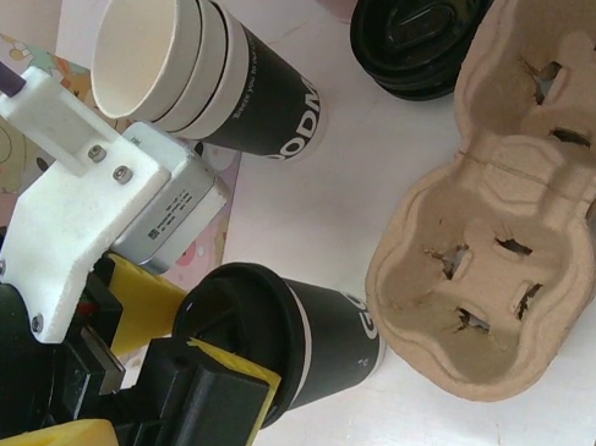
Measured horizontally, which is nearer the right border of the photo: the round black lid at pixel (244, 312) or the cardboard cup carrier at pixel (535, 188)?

The cardboard cup carrier

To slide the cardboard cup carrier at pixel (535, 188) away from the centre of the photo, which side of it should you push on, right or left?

Left

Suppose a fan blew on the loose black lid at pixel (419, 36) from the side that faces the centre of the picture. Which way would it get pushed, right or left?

Right

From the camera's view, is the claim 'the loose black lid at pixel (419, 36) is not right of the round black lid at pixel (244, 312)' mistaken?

Yes

